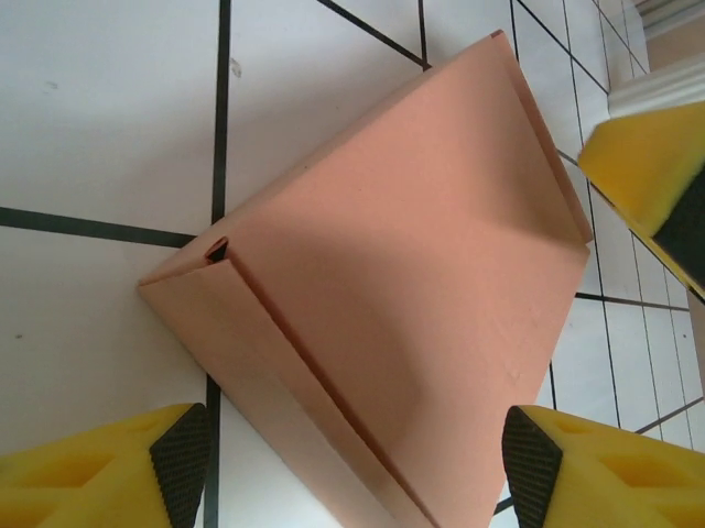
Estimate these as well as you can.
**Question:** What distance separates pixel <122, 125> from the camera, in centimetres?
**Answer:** around 10.7 centimetres

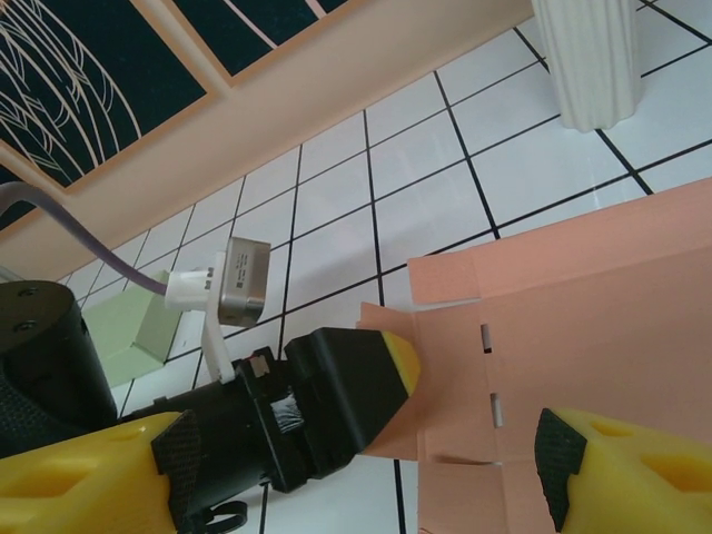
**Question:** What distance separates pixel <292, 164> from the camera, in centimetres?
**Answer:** around 58.7 centimetres

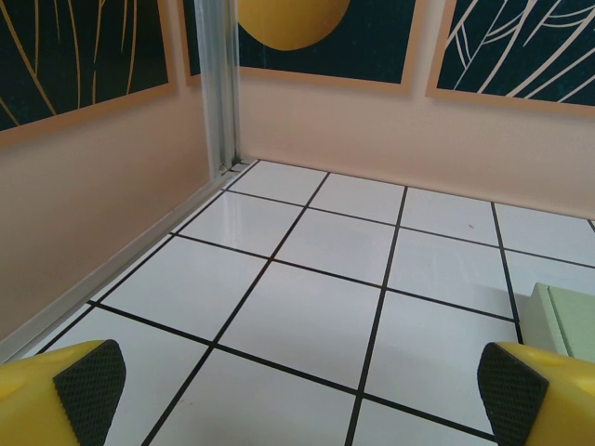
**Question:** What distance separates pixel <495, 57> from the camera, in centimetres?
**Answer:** around 39.5 centimetres

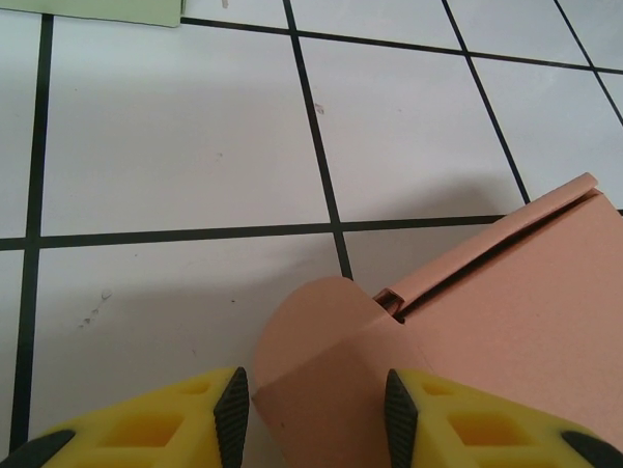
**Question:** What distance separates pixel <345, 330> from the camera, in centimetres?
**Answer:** around 10.1 centimetres

